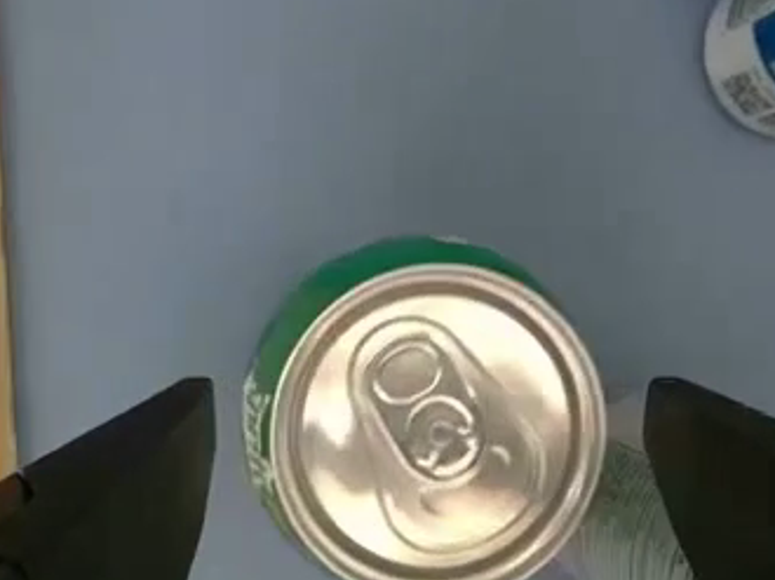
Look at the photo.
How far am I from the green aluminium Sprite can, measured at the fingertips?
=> ~15 millimetres
